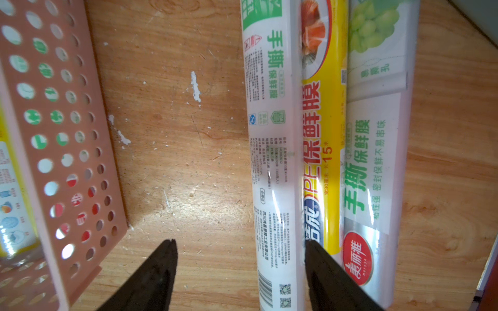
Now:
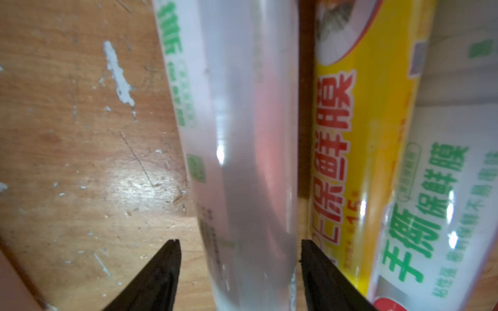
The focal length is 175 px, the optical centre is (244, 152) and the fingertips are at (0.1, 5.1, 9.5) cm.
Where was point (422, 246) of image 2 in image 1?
[360, 184]
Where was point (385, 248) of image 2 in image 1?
[344, 194]
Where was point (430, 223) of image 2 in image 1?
[361, 167]
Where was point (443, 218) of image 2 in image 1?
[366, 162]
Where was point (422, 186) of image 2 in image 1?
[355, 146]
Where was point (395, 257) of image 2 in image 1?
[349, 198]
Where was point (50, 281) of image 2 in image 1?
[135, 206]
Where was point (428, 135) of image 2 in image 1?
[353, 116]
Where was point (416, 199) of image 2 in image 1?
[353, 155]
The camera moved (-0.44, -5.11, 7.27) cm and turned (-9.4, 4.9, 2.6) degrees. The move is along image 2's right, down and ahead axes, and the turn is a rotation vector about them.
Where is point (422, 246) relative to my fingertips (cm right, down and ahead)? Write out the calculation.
Same point in image 1: (360, 184)
Lens distortion: small
Without the rotation = (360, 184) rotated by (9.4, -4.9, -2.6) degrees = (339, 149)
Parallax in y = 149 - 246 = -97 px
Pixels from centre = 149 - 152 = -3 px
Depth = (focal length * move down - pixels from centre * move ahead) / parallax = (175 * (-5.11) - (-3) * 7.27) / (-97) = (-894.25 - (-21.81)) / (-97) = -872.44 / (-97) = 9.0 cm
Right of the camera: about 9.2 cm
Down from the camera: about 4.5 cm
From the fingertips = (right, down, depth) - fingertips = (9.2, 4.5, 9.0) - (0.1, 5.1, 9.5) = (9.1, -0.6, -0.5) cm
Is that point where the fingertips would close? no
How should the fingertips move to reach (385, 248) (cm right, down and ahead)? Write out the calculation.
Same point in image 1: (344, 194)
Lens distortion: small
Without the rotation = (344, 194) rotated by (9.4, -4.9, -2.6) degrees = (324, 159)
Parallax in y = 159 - 248 = -89 px
Pixels from centre = 159 - 152 = 7 px
Depth = (focal length * move down - pixels from centre * move ahead) / parallax = (175 * (-5.11) - 7 * 7.27) / (-89) = (-894.25 - 50.89) / (-89) = -945.14 / (-89) = 10.6 cm
Right of the camera: about 8.6 cm
Down from the camera: about 5.4 cm
From the fingertips = (right, down, depth) - fingertips = (8.6, 5.4, 10.6) - (0.1, 5.1, 9.5) = (8.5, 0.3, 1.1) cm
Is that point where the fingertips would close? no
